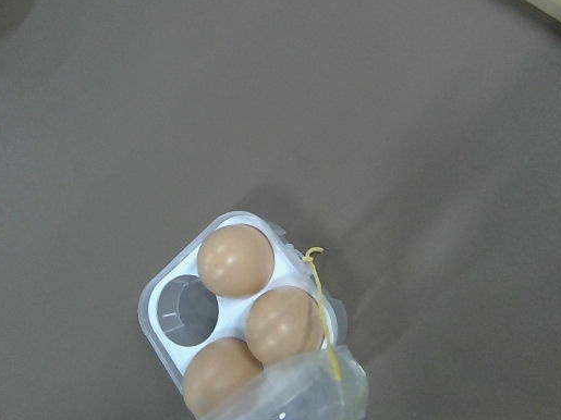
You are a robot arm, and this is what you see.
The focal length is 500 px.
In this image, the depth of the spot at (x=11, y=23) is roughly 44 cm.
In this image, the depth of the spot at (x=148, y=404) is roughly 34 cm.
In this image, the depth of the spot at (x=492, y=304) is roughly 27 cm.
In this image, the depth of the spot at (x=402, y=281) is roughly 29 cm.
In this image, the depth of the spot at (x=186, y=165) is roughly 35 cm.
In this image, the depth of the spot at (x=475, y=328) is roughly 28 cm.
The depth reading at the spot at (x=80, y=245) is 38 cm.
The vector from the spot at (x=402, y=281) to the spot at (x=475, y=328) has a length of 4 cm.
